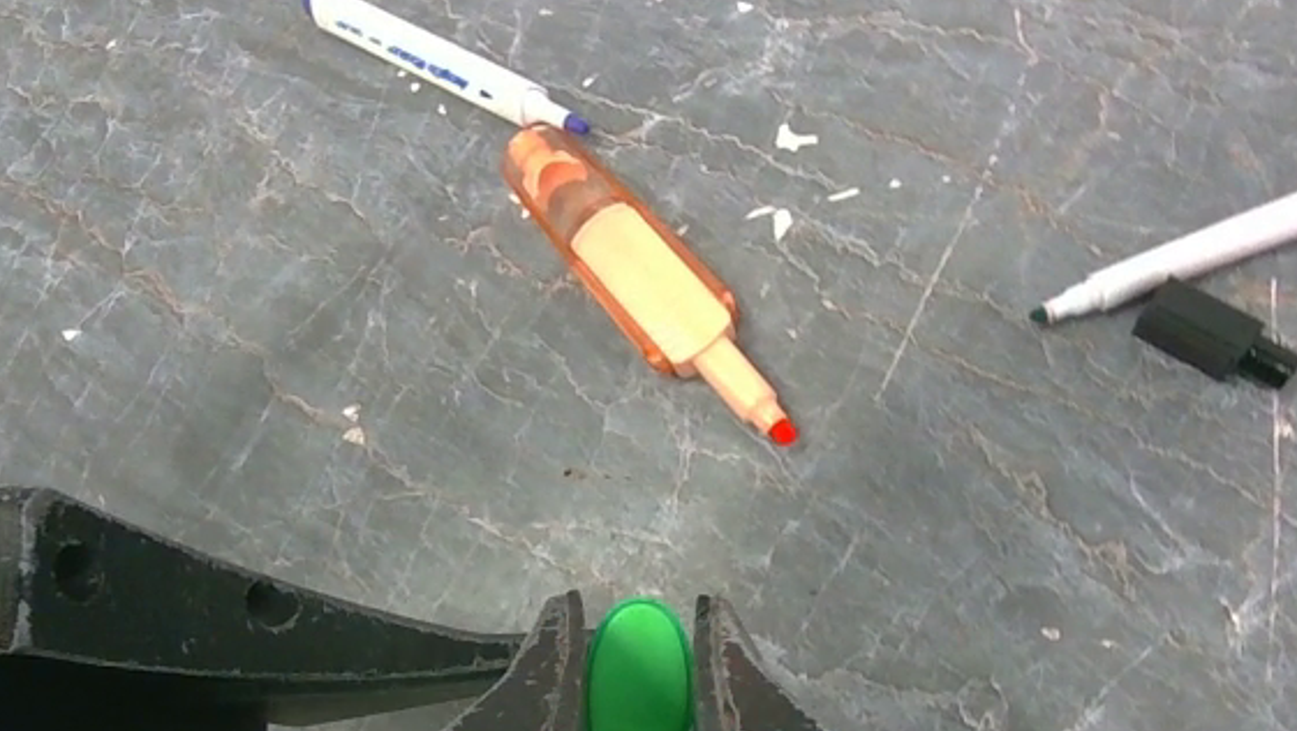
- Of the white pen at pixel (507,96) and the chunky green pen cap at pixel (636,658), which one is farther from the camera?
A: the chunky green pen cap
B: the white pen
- B
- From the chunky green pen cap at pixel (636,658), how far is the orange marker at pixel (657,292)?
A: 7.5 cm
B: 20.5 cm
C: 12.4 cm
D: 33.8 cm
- C
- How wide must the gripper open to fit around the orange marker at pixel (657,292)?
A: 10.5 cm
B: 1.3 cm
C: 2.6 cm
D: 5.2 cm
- C
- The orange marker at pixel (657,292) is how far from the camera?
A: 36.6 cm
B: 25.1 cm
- B
